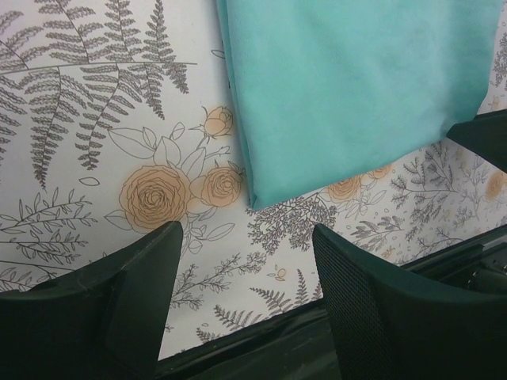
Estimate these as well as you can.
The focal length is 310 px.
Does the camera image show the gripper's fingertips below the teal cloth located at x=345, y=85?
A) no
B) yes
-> B)
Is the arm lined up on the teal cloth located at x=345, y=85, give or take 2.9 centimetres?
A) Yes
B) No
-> B)
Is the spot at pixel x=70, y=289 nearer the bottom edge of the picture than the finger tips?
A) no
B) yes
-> B)
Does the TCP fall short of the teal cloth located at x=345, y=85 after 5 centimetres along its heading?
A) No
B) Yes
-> B)
